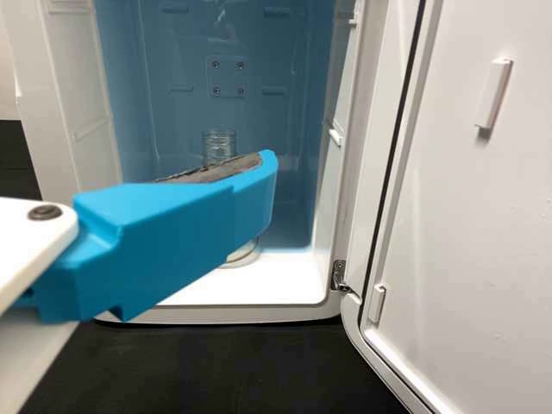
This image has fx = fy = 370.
Please compare the surface at column 199, row 360 and the surface at column 140, row 48 and say which is nearer to the camera.
Answer:
surface at column 199, row 360
From the camera's viewpoint, is the flask @ column 219, row 144 closer in than the surface at column 305, row 94?
Answer:
Yes
Estimate how far from the lens the surface at column 397, row 172 is. [inches] Round it. Leave out the unit.
Answer:
10
Relative to the camera, is the surface at column 425, row 162 farther off than the surface at column 516, row 193?
Answer:
Yes
Estimate how far from the lens the surface at column 329, row 161 is. [inches] Round it. Leave out the unit.
Answer:
14
Please give distance of the surface at column 397, row 172 from the flask @ column 219, row 144. [inches] Round it. Leave out the unit.
Answer:
7
